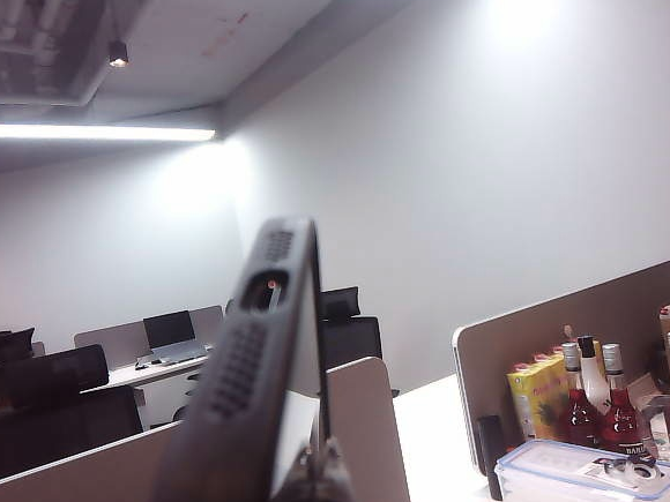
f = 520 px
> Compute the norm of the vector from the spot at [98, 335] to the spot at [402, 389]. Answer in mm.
about 2241 mm
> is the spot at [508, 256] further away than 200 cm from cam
yes
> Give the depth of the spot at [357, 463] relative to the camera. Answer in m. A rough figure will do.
about 0.93 m
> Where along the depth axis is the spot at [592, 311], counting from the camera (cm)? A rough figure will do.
about 141 cm
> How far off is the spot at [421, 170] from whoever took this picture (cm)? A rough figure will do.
about 312 cm
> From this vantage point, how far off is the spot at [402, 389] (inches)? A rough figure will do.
about 138 in
